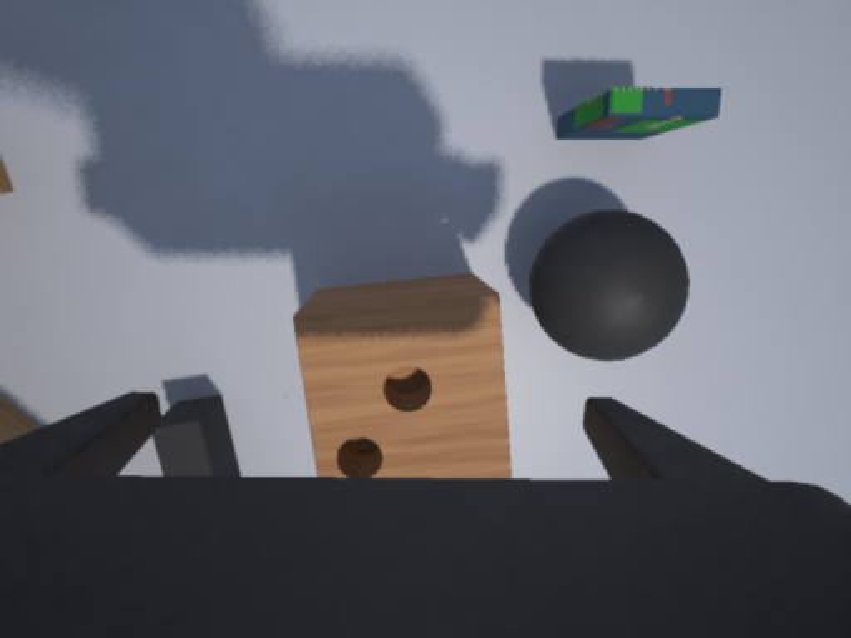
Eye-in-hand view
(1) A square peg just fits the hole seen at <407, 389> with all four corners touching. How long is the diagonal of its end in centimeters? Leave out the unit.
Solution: 1.6
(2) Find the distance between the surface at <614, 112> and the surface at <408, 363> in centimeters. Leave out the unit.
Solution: 10.0
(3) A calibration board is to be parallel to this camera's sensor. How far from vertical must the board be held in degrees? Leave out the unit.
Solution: 78
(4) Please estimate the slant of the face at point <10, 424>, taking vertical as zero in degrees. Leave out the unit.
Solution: 0
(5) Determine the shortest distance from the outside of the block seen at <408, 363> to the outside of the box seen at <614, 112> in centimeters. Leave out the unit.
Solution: 6.3
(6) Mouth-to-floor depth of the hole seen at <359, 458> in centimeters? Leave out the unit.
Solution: 1.8
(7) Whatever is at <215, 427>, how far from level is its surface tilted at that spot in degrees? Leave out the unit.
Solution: 90
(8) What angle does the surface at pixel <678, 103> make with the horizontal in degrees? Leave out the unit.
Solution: 0
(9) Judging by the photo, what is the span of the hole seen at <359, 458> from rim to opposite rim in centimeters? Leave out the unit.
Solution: 1.6
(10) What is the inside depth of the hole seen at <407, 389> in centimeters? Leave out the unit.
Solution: 1.7
